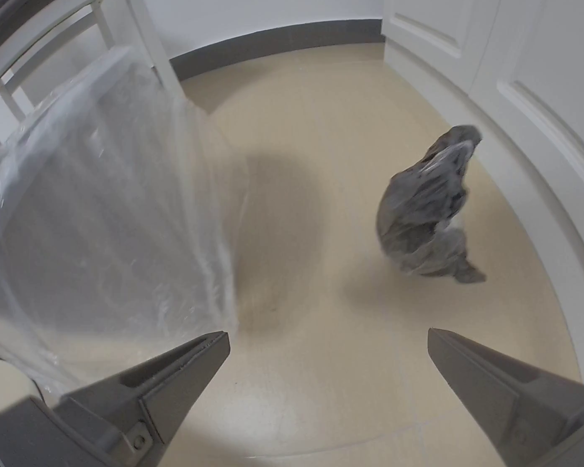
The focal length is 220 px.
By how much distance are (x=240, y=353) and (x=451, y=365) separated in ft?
0.750

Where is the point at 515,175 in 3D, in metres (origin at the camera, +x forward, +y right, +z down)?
(0.212, 0.328, -0.086)

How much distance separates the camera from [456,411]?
152 millimetres

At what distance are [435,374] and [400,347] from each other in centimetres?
5.1

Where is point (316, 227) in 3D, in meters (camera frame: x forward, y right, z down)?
(0.290, 0.033, -0.007)

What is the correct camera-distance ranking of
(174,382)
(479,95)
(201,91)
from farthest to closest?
(201,91)
(479,95)
(174,382)

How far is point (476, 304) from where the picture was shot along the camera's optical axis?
199mm

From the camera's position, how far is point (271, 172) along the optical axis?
0.354 meters

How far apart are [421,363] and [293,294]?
6.56 inches

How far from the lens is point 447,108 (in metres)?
0.330

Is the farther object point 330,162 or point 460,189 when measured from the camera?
point 330,162

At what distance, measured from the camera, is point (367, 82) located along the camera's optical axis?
1.501ft

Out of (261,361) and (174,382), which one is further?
(261,361)

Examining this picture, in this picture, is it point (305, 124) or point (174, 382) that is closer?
point (174, 382)

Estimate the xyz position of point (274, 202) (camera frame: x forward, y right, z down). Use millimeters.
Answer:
(324, -26, -46)

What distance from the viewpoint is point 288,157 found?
363 millimetres

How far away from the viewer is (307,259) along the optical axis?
273 mm

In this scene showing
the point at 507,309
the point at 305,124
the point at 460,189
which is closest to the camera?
the point at 460,189

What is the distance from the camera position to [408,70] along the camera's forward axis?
0.414 m

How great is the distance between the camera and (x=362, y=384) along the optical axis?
0.631ft

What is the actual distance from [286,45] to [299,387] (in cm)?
92.6

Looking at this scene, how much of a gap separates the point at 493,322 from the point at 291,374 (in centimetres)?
24.9

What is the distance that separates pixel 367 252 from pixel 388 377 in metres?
0.147
